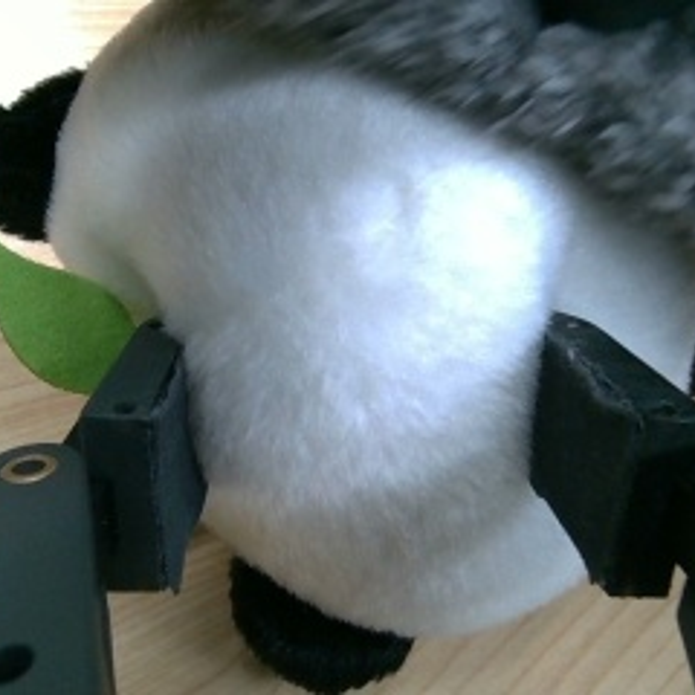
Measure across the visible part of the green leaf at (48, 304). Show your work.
Actual size: about 1.9 cm
Opposite edges: (20, 360), (65, 272)
Apparent size = sqrt((65 - 20)^2 + (360 - 272)^2) = 99 px
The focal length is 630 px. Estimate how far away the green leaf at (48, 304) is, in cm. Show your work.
Depth = focal length * actual size / apparent size = 630 * 1.9 / 99 = 12.1 cm
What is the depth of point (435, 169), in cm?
8.8
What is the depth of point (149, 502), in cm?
7.4
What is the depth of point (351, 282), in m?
0.091
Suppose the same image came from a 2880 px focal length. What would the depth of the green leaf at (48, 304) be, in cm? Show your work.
Depth = focal length * actual size / apparent size = 2880 * 1.9 / 99 = 55.3 cm
